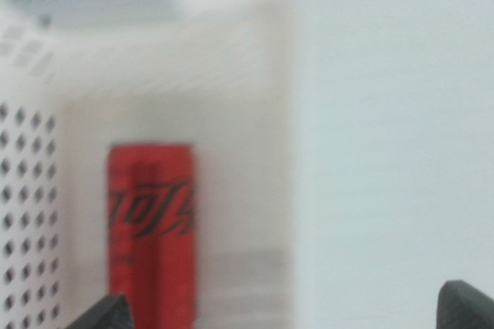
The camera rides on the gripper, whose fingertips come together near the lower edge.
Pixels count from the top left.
end effector lateral offset to the red soda can at (150, 168): left: 7.3 centimeters
remaining TCP advance to the red soda can at (150, 168): 16.4 centimeters
